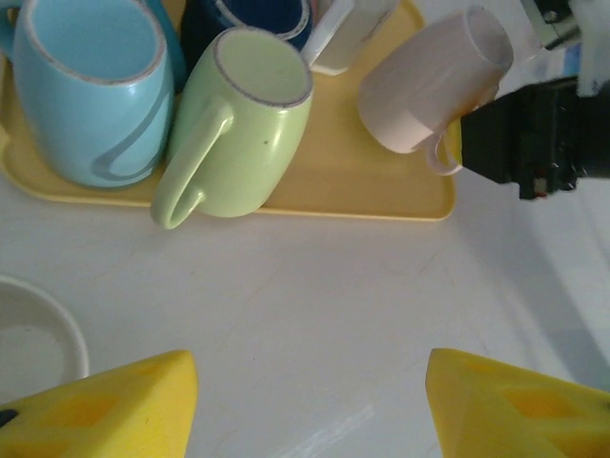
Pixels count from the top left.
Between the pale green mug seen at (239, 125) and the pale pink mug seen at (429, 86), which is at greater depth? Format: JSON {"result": "pale pink mug"}
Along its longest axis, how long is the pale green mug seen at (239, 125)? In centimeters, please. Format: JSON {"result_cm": 12.3}
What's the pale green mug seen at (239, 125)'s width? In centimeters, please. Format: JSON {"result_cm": 7.2}
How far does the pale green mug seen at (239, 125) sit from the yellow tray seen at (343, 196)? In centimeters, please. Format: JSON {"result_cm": 15.8}
